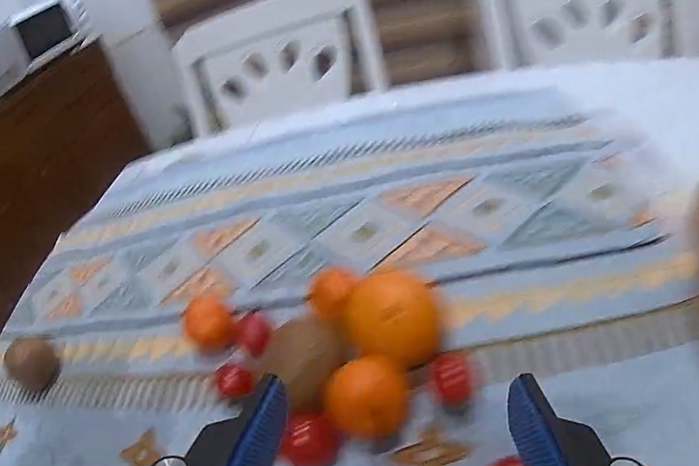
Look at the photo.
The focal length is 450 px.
(1) If a finger tracing straight across the picture must touch the mid-sized orange at <367, 395> before the lone kiwi at <32, 362>, does it start from the right or left?
1) left 2) right
Solution: 2
(2) If the lone kiwi at <32, 362> were shoved sideways into the large orange at <392, 318>, which side of the lone kiwi at <32, 362> would take the hit, left or right, as the camera sees it?
1) right 2) left
Solution: 1
